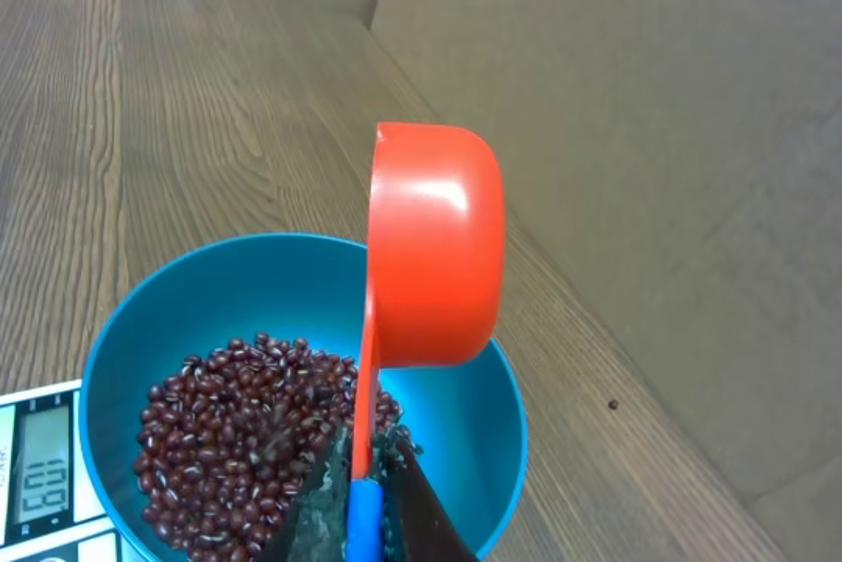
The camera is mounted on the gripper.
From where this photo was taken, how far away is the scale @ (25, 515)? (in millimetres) 208
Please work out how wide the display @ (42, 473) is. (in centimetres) 2.1
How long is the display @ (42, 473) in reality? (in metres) 0.049
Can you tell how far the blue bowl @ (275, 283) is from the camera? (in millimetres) 260
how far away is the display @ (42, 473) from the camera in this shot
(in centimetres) 22.1
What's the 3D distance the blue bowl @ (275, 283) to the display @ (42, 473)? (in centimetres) 13.2
